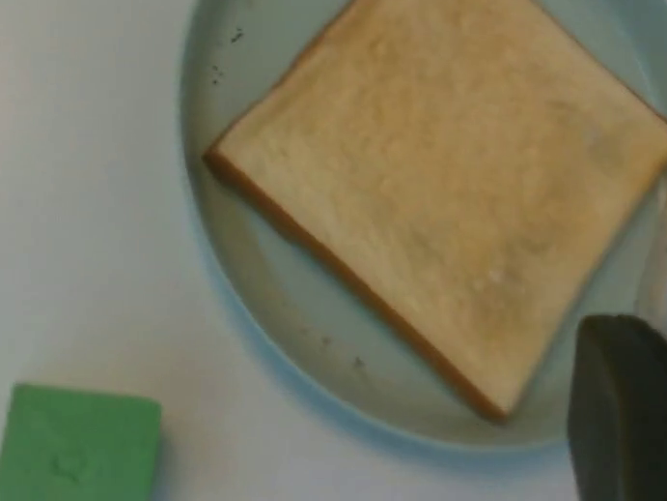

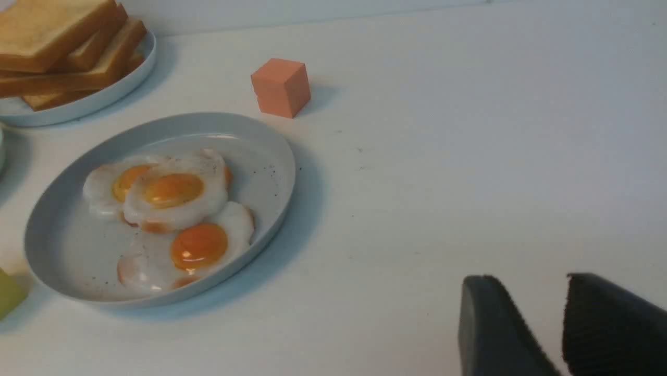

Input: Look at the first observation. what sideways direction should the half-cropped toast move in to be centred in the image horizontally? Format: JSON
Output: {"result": "left"}
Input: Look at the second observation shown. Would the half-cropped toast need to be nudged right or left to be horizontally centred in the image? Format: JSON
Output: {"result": "right"}
